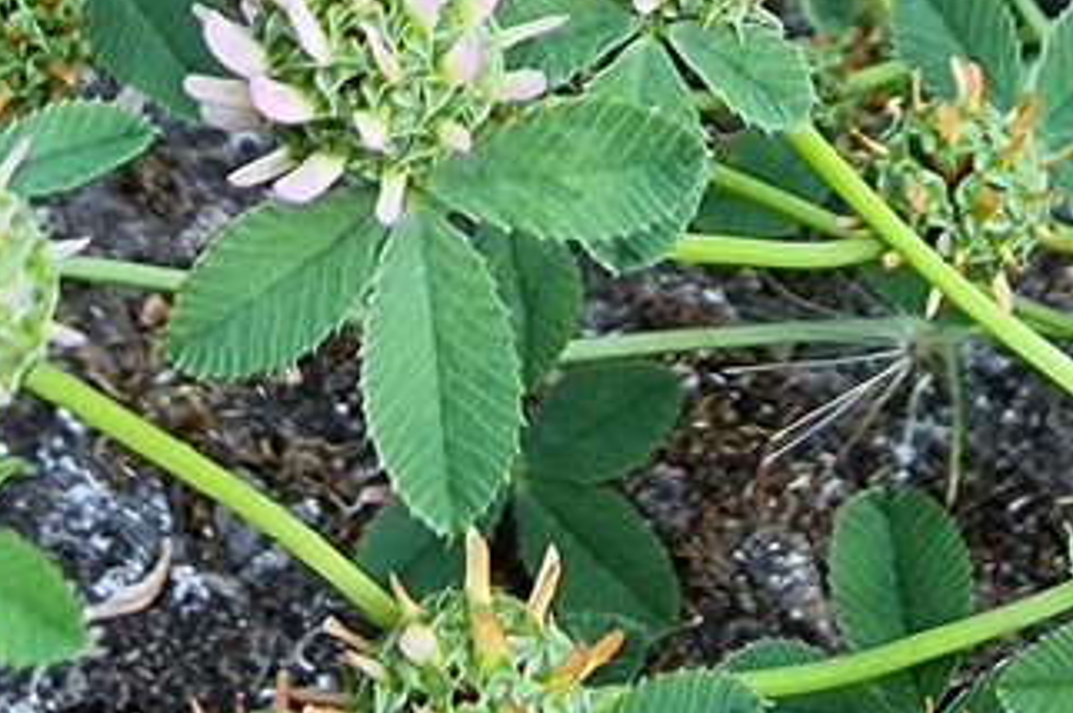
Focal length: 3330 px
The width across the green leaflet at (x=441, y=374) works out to 0.006 metres.
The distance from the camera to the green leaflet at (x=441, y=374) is 0.120 metres.
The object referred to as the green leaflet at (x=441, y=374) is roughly 0.014 metres long.
